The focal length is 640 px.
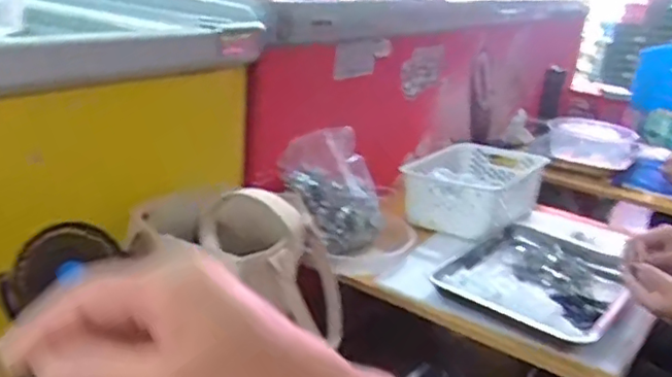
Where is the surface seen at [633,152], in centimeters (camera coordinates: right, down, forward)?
(88.1, -10.5, 190.4)

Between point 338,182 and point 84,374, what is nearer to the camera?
point 84,374

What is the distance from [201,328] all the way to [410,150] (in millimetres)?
1263

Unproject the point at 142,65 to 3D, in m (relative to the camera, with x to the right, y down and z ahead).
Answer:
(-0.265, -0.169, 0.882)

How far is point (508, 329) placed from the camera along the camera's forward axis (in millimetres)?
895

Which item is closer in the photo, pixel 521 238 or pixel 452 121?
pixel 521 238

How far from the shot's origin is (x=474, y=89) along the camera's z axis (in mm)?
1716

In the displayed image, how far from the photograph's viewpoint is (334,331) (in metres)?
0.834

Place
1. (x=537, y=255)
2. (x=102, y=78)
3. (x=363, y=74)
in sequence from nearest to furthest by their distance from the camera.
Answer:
(x=102, y=78), (x=537, y=255), (x=363, y=74)

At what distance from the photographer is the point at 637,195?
5.388ft

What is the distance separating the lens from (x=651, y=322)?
0.901m

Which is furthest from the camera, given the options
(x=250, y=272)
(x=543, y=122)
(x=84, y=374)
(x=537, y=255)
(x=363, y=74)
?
(x=543, y=122)

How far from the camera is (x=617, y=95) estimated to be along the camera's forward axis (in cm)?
246.4

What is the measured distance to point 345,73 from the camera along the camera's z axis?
1.229m

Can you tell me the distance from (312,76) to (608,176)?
90.9cm

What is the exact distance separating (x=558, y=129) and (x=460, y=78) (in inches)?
19.14

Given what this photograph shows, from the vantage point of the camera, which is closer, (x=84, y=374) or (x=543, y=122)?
(x=84, y=374)

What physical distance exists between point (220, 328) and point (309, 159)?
34.41 inches

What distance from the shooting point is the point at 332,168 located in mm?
1121

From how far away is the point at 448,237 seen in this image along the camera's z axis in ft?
4.011

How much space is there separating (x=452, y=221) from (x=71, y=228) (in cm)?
74.6

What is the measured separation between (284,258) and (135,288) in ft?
1.546

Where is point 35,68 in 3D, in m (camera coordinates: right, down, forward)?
(-0.400, -0.160, 0.855)
